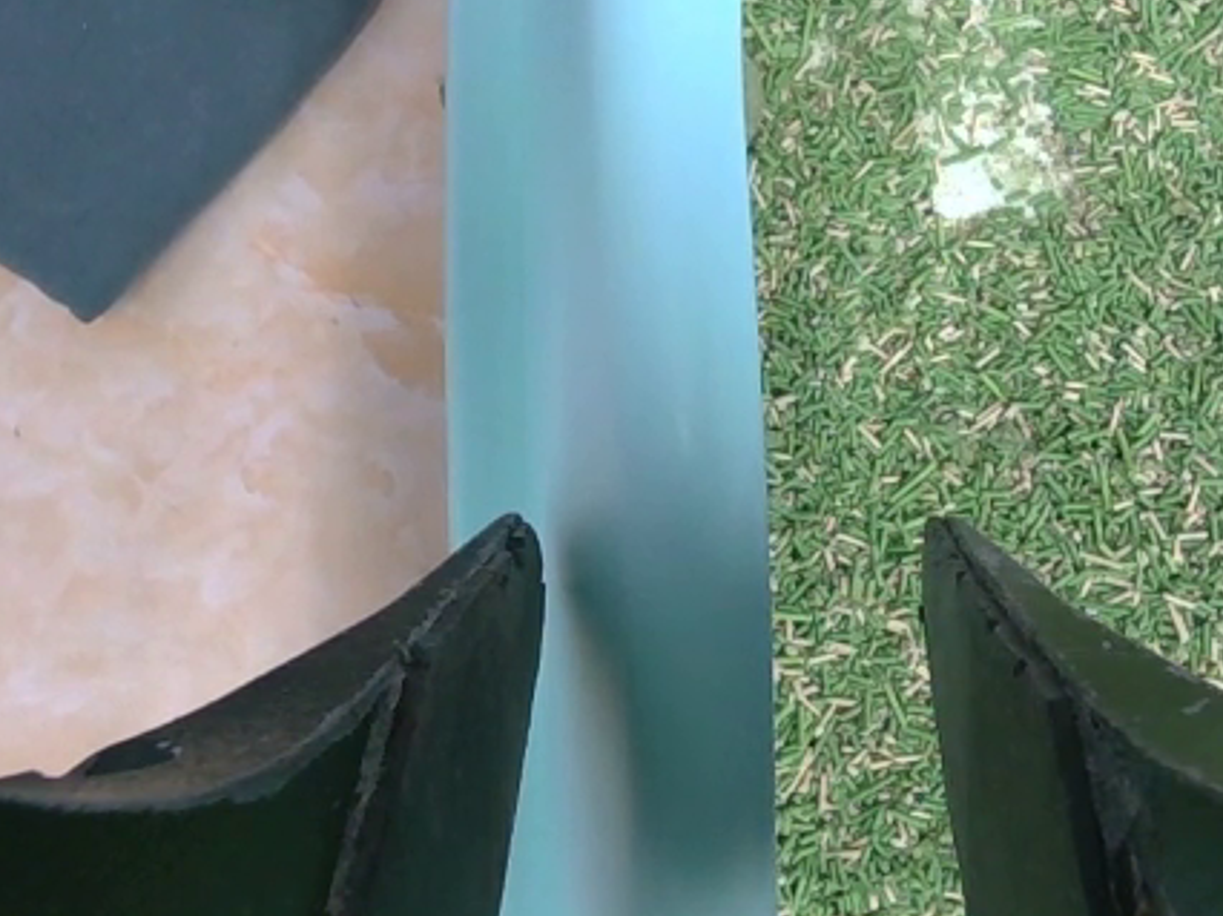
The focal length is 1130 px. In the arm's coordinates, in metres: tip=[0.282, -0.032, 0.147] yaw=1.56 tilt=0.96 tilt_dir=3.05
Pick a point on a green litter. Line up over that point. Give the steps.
Green litter: pixel (1192, 170)
Spot straight below the gripper: (733, 548)
Offset right in the image ≈ 0.130 m
Offset up in the image ≈ 0.088 m
Image right, in the arm's axes = (cos(yaw), sin(yaw)) = (cos(1.56), sin(1.56)) = (0.011, 1.000)
Image up, in the arm's axes = (-sin(yaw), cos(yaw)) = (-1.000, 0.011)
Move = offset right × image right + offset up × image up = 0.130 × (0.011, 1.000) + 0.088 × (-1.000, 0.011) = (-0.087, 0.131) m
New position = tip + move = (0.282, -0.032) + (-0.087, 0.131) = (0.195, 0.099) m
Length of the move = √((-0.087)² + 0.131²) = 0.157 m
Already lined up (within 0.02 m)? 0.157 ≥ 0.02, so no
